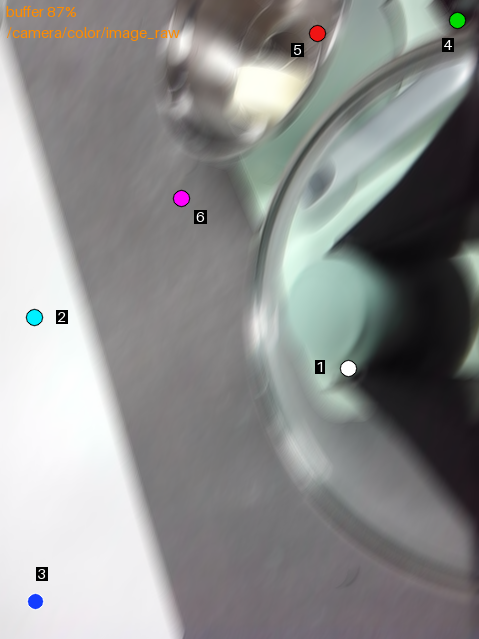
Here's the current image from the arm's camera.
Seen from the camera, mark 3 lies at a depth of 465 millimetres.
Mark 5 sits 359 millimetres from the camera.
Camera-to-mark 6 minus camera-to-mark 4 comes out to 256 millimetres.
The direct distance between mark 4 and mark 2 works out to 570 millimetres.
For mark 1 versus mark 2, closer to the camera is mark 1.
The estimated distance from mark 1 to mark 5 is 346 millimetres.
